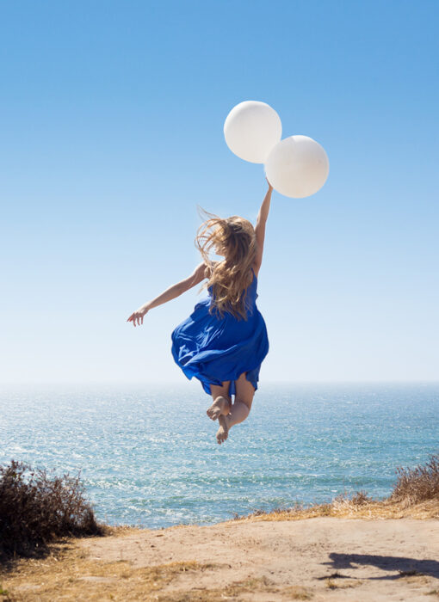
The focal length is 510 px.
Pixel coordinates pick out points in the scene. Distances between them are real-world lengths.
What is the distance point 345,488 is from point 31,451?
3611cm

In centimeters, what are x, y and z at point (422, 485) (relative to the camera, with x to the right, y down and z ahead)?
(442, 403, 1113)

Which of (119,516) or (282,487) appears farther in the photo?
(282,487)

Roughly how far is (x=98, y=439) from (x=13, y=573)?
6566 centimetres

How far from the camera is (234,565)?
21.2 ft

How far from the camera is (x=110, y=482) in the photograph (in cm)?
3859

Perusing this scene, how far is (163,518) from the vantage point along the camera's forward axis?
86.6 ft

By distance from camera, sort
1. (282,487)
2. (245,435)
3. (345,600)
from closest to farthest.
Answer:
(345,600) → (282,487) → (245,435)

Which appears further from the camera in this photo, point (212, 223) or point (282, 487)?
point (282, 487)

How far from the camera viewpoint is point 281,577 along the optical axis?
5.88 meters

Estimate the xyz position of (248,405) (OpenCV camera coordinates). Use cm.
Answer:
(29, 105, 511)

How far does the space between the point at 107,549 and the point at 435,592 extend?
5.19 m

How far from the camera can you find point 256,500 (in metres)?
31.1

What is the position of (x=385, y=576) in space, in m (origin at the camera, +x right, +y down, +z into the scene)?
(1.88, 3.13, 5.79)

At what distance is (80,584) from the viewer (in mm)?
5793

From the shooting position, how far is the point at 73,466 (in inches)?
1821

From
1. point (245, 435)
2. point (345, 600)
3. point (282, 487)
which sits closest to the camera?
point (345, 600)

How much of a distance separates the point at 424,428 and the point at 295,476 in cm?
4447

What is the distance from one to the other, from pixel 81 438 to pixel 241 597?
6972cm

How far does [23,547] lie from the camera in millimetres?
7824

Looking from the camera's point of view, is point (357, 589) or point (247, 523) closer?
point (357, 589)

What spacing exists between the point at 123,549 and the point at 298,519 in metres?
3.83

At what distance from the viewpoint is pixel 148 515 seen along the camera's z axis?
27266mm
